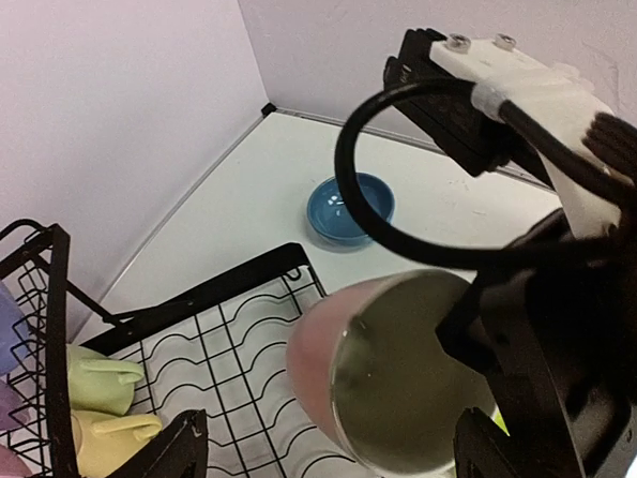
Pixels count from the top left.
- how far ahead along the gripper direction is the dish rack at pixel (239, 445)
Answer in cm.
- ~15.7 centimeters
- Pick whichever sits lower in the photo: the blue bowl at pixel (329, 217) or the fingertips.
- the fingertips
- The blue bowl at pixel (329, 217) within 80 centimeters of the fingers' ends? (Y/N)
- Y
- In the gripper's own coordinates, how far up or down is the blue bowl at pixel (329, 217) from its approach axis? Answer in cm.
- 9.2 centimeters down
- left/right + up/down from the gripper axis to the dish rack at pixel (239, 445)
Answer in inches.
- 4.0 inches to the left and 10.0 inches down
